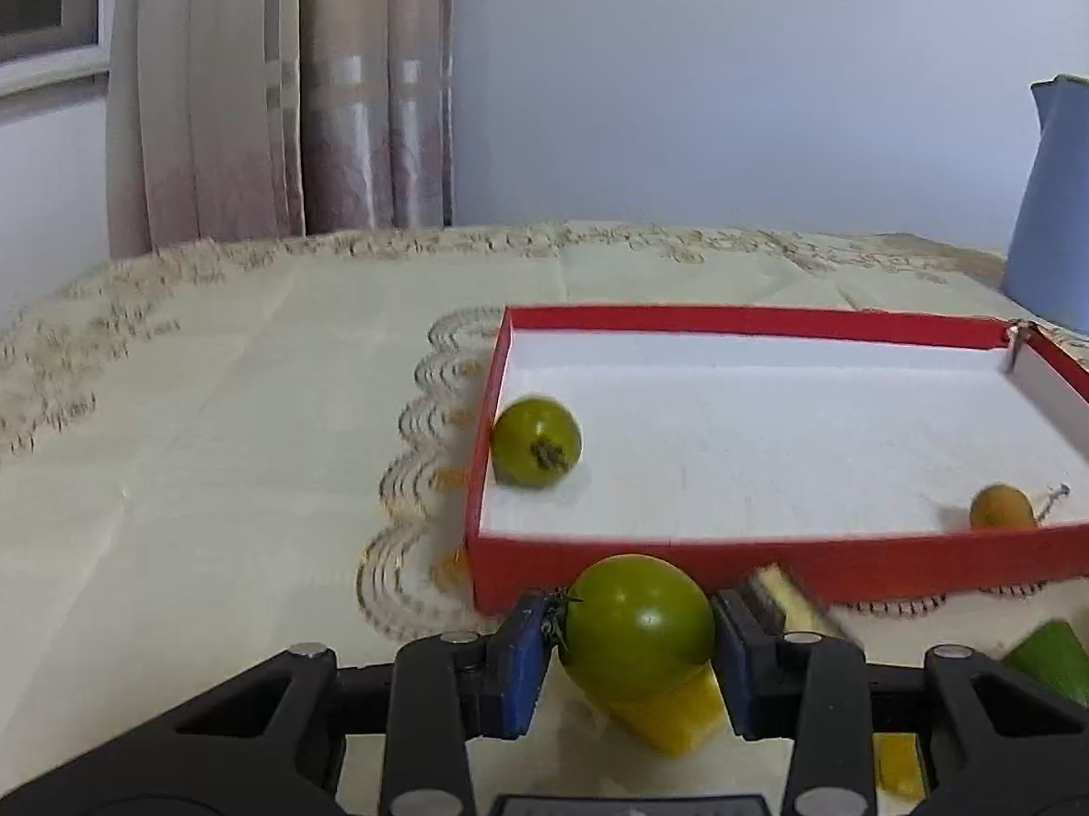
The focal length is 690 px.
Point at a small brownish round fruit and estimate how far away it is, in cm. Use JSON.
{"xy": [1002, 507], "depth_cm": 24.0}
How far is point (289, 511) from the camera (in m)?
0.25
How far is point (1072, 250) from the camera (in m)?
0.50
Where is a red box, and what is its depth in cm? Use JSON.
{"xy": [730, 428], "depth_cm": 31.7}
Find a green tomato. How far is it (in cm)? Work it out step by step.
Pixel: (536, 436)
Opposite edges: (536, 396), (536, 488)
Size in pixels = 488 - 396 = 92 px
Real size ≈ 3.4 cm
Depth = focal length × real size / size in pixels = 690 × 3.4 / 92 = 25.5 cm
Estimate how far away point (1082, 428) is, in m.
0.32
